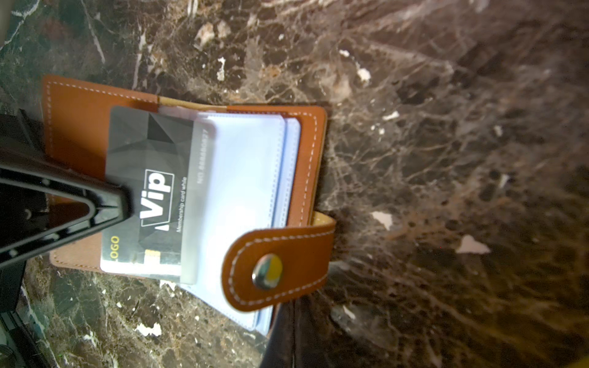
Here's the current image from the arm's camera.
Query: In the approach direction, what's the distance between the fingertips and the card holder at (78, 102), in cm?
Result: 5.9
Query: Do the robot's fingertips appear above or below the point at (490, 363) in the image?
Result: above
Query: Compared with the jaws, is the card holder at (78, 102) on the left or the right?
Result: left
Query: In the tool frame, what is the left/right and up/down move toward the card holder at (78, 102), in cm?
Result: left: 11.4; up: 7.7
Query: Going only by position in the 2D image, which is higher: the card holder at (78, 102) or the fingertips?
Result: the card holder at (78, 102)
